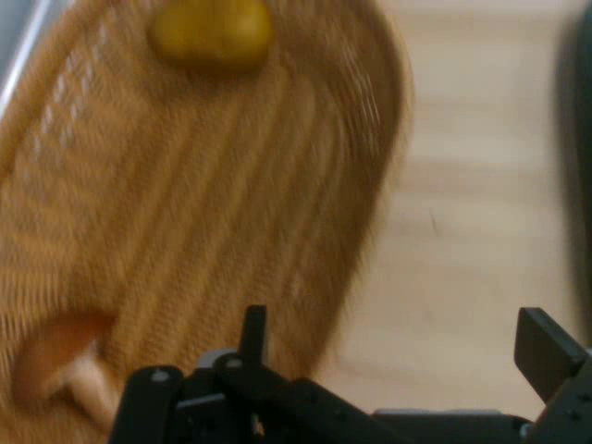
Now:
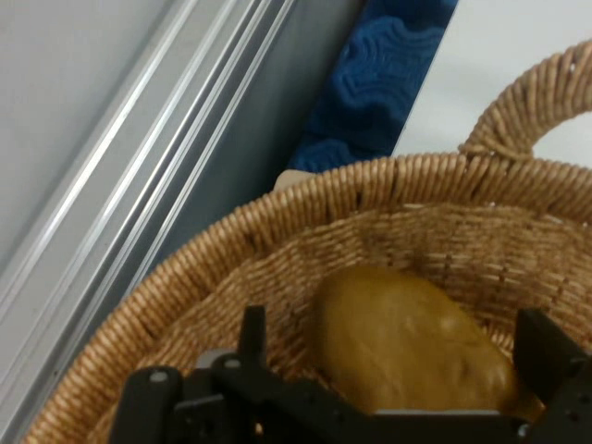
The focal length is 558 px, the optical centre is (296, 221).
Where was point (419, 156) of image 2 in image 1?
out of view
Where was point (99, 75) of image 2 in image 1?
out of view
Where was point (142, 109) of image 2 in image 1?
out of view
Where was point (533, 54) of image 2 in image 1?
out of view
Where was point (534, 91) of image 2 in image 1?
out of view
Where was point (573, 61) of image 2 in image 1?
out of view
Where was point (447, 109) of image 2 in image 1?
out of view
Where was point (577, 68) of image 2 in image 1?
out of view
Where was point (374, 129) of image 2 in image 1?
out of view
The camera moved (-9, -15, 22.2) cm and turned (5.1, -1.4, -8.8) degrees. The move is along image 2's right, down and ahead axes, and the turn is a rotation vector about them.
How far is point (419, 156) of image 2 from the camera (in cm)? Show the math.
In image 1: out of view, so can't triangulate
Estimated depth ≈ 18.4 cm
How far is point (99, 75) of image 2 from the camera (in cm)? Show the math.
In image 1: out of view, so can't triangulate
Estimated depth ≈ 35.4 cm
